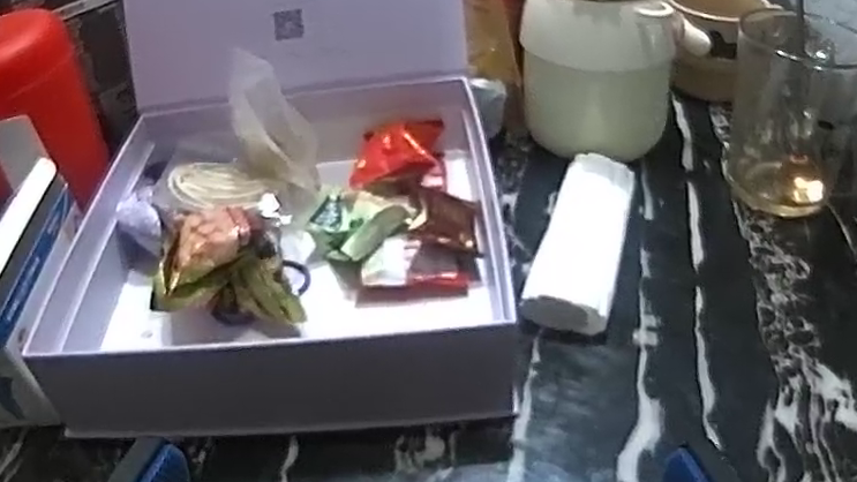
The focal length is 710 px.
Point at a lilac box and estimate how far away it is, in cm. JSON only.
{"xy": [280, 374], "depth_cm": 28.8}
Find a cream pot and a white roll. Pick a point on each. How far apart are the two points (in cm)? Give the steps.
Cream pot: at (598, 62), depth ≈ 39.5 cm
White roll: at (580, 247), depth ≈ 36.5 cm
Offset across the image ≈ 10.9 cm
Depth offset = 39.5 - 36.5 = 3.0 cm
Straight-line distance = √(offset across the image² + depth offset²) = √(10.9² + 3.0²) = 11.3 cm
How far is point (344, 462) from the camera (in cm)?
29.9
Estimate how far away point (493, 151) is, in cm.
48.1
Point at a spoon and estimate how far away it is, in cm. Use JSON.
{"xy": [796, 115], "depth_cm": 35.6}
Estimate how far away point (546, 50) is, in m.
0.41
